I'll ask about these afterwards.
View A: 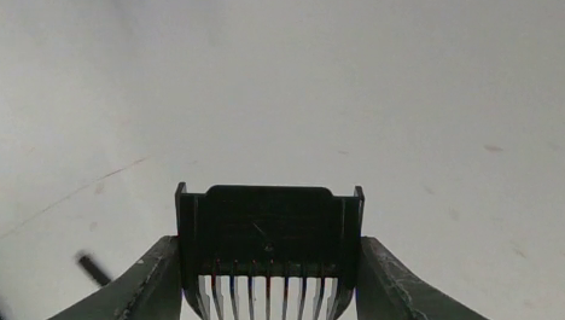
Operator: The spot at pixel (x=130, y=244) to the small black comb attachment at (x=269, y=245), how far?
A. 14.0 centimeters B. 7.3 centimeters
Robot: A
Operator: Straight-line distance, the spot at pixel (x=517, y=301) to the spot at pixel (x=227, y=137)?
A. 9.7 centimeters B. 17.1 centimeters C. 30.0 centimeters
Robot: B
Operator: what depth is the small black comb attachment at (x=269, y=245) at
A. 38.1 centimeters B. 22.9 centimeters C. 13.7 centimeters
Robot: C
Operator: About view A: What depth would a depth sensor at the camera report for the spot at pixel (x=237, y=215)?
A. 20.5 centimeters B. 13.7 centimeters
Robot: B
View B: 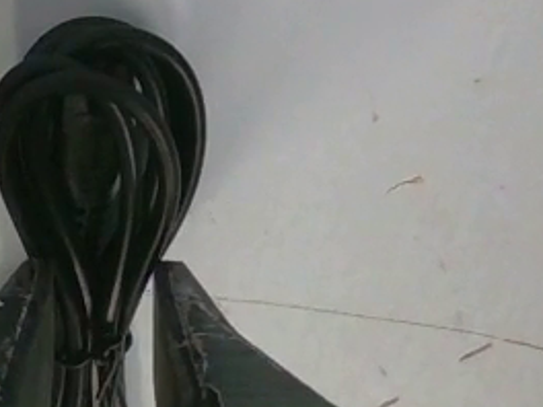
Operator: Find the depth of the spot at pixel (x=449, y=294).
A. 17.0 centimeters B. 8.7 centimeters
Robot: A
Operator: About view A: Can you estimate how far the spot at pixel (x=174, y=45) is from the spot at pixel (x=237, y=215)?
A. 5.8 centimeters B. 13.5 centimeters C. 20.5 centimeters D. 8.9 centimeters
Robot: B
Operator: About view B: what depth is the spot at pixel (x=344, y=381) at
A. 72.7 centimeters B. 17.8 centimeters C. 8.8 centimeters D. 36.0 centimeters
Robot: B
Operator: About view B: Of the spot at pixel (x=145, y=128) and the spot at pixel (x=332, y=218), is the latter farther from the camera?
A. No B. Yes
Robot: B
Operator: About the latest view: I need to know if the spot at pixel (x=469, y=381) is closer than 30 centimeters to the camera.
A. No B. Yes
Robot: B
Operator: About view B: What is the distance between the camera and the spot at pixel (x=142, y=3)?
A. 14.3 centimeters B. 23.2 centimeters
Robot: A
